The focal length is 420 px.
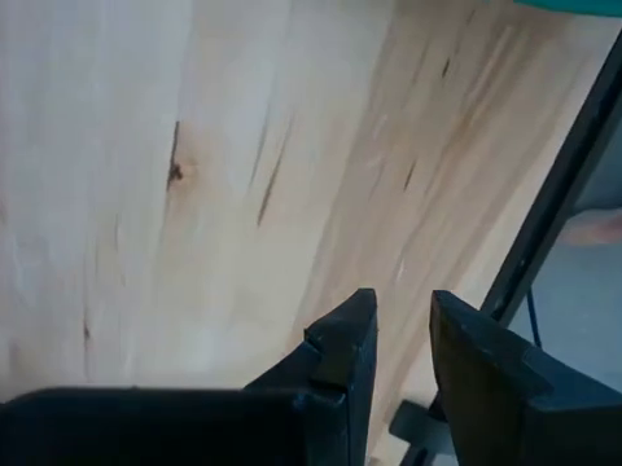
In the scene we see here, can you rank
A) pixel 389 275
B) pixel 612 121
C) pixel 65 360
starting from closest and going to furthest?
1. pixel 612 121
2. pixel 389 275
3. pixel 65 360

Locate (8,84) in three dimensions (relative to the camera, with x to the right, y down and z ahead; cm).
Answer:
(-15.1, -7.4, 22.5)

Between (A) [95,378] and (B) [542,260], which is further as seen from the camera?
(A) [95,378]

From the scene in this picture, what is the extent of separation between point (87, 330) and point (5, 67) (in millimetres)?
154

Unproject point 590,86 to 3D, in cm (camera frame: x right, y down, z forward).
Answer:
(12.3, -6.5, 17.2)

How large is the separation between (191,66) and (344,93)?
7.3 cm

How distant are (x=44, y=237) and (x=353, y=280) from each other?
0.590 feet

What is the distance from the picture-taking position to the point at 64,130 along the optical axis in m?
0.228

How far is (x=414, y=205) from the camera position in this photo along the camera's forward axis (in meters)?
0.207

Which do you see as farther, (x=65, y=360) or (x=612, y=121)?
(x=65, y=360)

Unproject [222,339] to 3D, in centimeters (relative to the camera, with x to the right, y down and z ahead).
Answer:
(-5.3, 6.5, 26.0)

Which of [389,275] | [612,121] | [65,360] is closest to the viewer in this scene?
[612,121]

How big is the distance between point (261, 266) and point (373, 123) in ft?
0.323

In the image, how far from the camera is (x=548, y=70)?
0.174 meters

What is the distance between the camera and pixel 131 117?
0.715 ft

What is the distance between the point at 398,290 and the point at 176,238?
0.412 feet

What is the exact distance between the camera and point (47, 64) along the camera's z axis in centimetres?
21.7

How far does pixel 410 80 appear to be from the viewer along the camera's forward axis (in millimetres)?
186

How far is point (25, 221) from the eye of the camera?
0.254 m

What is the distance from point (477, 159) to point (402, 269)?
2.69 inches

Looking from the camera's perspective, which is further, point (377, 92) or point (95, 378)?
point (95, 378)

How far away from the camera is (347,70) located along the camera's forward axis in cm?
19.0

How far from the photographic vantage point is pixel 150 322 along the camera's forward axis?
265 mm
